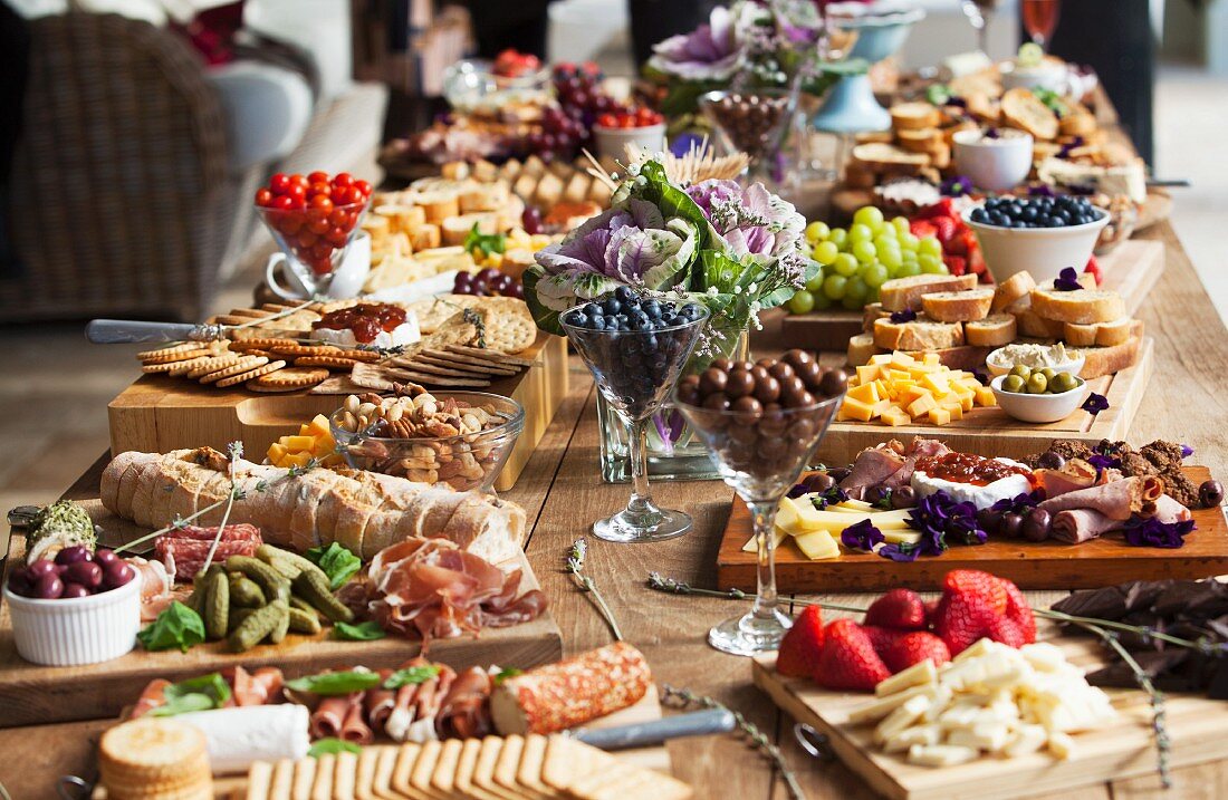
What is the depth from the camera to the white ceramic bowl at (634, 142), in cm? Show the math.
Opposite edges: (595, 144), (665, 143)
Real size parallel to the image plane ≈ 8.3 cm
Size in the image = √((665 − 595)² + (144 − 143)²) = 70 px
Focal length ≈ 2760 px
Distance = focal length × real size / size in the image = 2760 × 8.3 / 70 = 327.3 cm
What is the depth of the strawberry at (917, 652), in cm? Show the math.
Opposite edges: (883, 656), (947, 645)
Real size parallel to the image plane ≈ 4.2 cm
Size in the image = √((947 − 883)² + (656 − 645)²) = 65 px
Distance = focal length × real size / size in the image = 2760 × 4.2 / 65 = 178.3 cm
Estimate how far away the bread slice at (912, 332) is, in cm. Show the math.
Opposite edges: (872, 333), (963, 336)
Real size parallel to the image plane ≈ 7.8 cm
Size in the image = √((963 − 872)² + (336 − 333)²) = 91 px
Distance = focal length × real size / size in the image = 2760 × 7.8 / 91 = 236.6 cm
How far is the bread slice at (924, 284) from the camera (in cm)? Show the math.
Opposite edges: (879, 299), (978, 282)
Real size parallel to the image plane ≈ 8.9 cm
Size in the image = √((978 − 879)² + (299 − 282)²) = 100 px
Distance = focal length × real size / size in the image = 2760 × 8.9 / 100 = 245.6 cm
